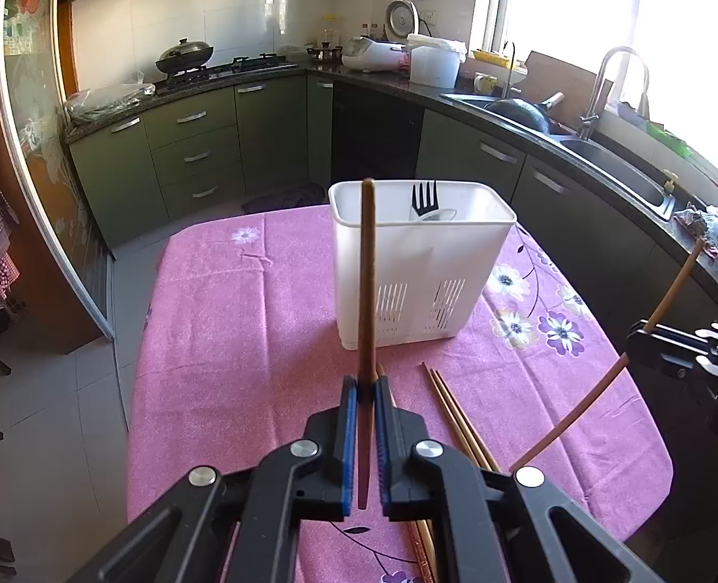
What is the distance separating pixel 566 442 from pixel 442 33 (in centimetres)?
179.8

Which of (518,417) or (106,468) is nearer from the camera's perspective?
(518,417)

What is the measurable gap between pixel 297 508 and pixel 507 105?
1179 millimetres

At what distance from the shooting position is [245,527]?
0.164 ft

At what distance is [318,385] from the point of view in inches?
11.84

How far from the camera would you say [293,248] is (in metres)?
0.443

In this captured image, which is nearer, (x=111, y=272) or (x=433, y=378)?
(x=433, y=378)

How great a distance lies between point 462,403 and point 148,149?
1685mm

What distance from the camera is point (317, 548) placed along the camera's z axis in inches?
7.66

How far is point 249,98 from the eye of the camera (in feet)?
4.517

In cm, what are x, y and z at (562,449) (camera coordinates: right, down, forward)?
(20.7, 15.8, 25.2)

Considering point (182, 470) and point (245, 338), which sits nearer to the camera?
point (182, 470)

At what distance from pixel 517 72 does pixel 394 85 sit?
22.72 inches

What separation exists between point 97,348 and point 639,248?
6.306ft

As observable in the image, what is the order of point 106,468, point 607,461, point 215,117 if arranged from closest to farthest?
point 607,461 < point 106,468 < point 215,117

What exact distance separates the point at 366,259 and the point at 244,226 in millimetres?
416

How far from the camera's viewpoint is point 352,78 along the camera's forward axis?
1161 mm

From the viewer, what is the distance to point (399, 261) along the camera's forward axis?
0.243m

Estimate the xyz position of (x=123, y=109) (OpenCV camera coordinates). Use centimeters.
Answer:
(-111.3, -87.9, 104.5)

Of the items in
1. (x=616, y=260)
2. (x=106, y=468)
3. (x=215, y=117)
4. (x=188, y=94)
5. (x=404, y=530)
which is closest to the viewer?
(x=404, y=530)

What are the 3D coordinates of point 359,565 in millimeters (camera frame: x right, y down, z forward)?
(-1, 213, 185)

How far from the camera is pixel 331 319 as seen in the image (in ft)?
1.178

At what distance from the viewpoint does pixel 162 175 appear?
4.505 ft
